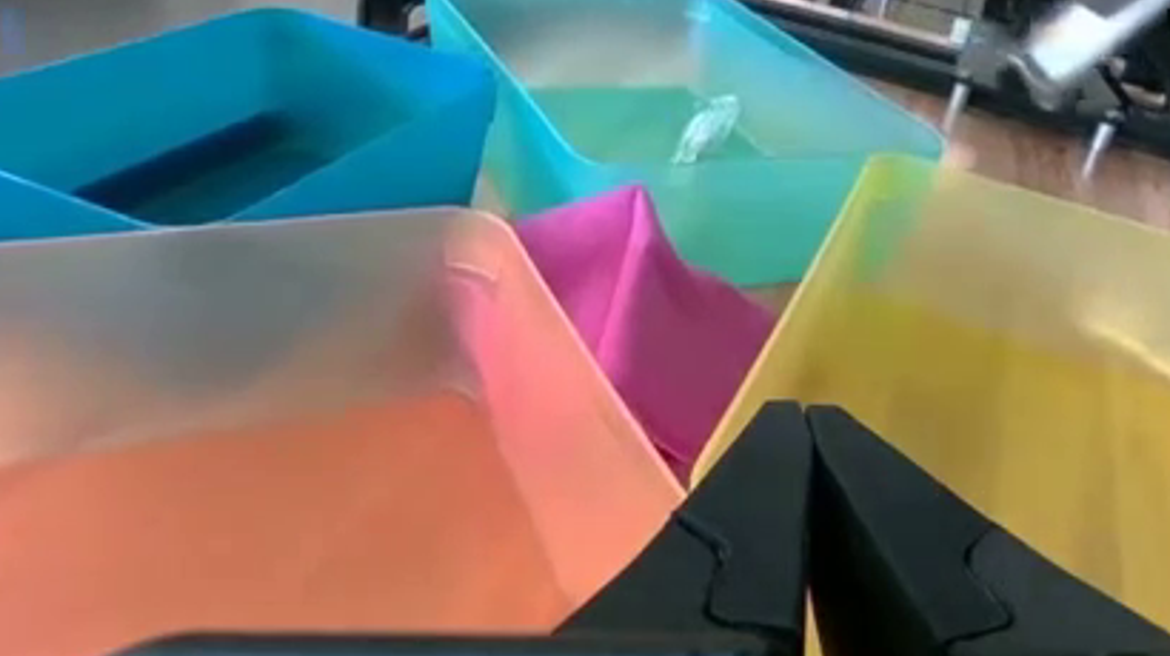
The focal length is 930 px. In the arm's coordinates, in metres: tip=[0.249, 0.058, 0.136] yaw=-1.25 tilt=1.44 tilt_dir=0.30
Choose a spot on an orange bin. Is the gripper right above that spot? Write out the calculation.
Orange bin: pixel (269, 426)
Where the gripper would land: below the image
Gap right in the image ≈ -0.143 m
Gap up in the image ≈ 0.179 m
Image right, in the arm's axes = (cos(yaw), sin(yaw)) = (cos(-1.25), sin(-1.25)) = (0.315, -0.949)
Image up, in the arm's axes = (-sin(yaw), cos(yaw)) = (0.949, 0.315)
Move = gap right × image right + gap up × image up = -0.143 × (0.315, -0.949) + 0.179 × (0.949, 0.315) = (0.125, 0.192) m
Goal = tip + move = (0.249, 0.058) + (0.125, 0.192) = (0.374, 0.250) m
Length of the move = √(0.125² + 0.192²) = 0.229 m
Lined up (within 0.02 m)? 0.229 ≥ 0.02, so no
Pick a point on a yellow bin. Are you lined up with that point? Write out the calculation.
Yellow bin: pixel (1100, 366)
Where the gripper would land: below the image
Gap right in the image ≈ 0.211 m
Gap up in the image ≈ 0.307 m
Image right, in the arm's axes = (cos(yaw), sin(yaw)) = (cos(-1.25), sin(-1.25)) = (0.315, -0.949)
Image up, in the arm's axes = (-sin(yaw), cos(yaw)) = (0.949, 0.315)
Move = gap right × image right + gap up × image up = 0.211 × (0.315, -0.949) + 0.307 × (0.949, 0.315) = (0.358, -0.104) m
Goal = tip + move = (0.249, 0.058) + (0.358, -0.104) = (0.607, -0.046) m
Length of the move = √(0.358² + (-0.104)²) = 0.373 m
Lined up (within 0.02 m)? 0.373 ≥ 0.02, so no
